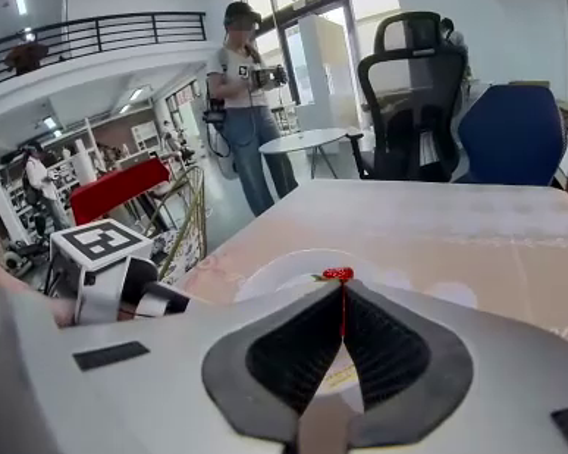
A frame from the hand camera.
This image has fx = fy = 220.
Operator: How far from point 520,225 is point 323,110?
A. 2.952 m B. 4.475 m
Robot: A
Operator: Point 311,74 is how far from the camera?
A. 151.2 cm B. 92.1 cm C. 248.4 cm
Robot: C
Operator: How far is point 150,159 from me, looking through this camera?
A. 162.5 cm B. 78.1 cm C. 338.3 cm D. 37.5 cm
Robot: A
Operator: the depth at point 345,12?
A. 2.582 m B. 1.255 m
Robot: A
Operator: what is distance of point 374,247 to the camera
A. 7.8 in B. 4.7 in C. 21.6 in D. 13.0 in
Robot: D
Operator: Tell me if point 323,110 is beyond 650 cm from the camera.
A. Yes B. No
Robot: B
